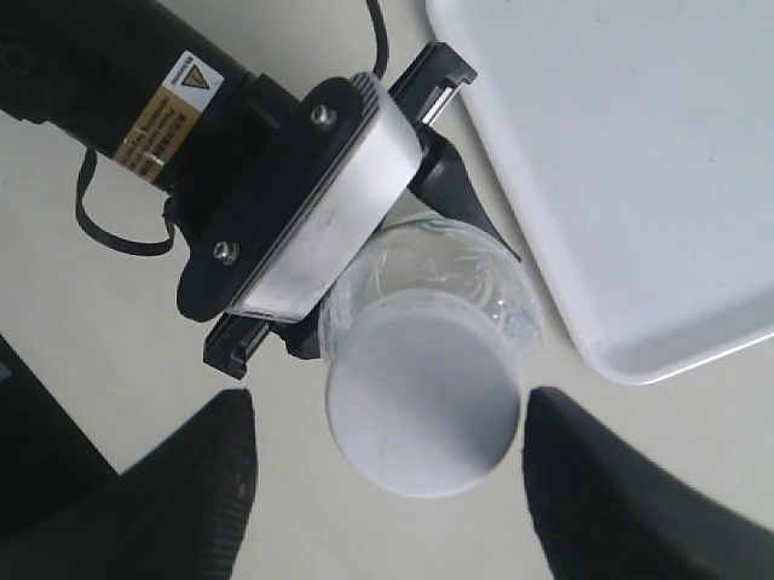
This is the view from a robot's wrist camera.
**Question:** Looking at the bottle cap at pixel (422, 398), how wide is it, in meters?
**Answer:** 0.037m.

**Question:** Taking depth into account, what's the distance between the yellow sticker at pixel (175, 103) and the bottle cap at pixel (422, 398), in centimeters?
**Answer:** 13.6cm.

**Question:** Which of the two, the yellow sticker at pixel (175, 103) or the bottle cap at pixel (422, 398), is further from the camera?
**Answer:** The yellow sticker.

